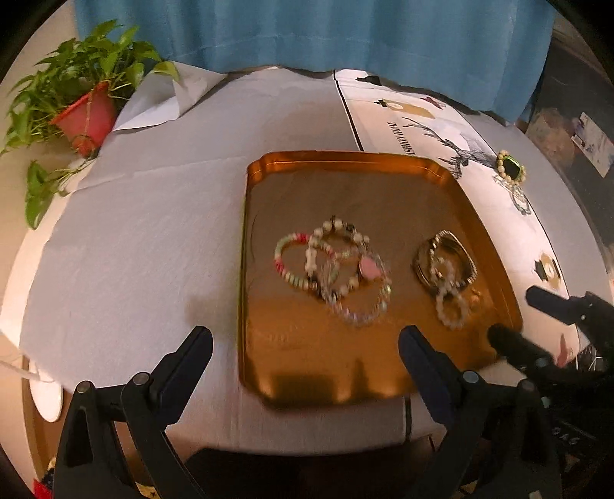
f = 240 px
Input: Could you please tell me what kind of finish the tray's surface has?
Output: Shiny and metallic.
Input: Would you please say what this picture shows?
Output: It shows a shiny, copper-gold tray holding several bracelets on a grey-covered table, with black gripper fingers in the foreground.
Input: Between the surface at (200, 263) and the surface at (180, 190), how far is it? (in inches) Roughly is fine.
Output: 4 in.
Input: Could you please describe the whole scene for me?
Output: A metallic tray with beaded bracelets and other jewellery sits on a table with a grey covering and a printed white strip. A leafy green plant in a red pot is at the upper left, and a blue curtain hangs along the back. Black gripper parts reach in from the bottom and right of the view.
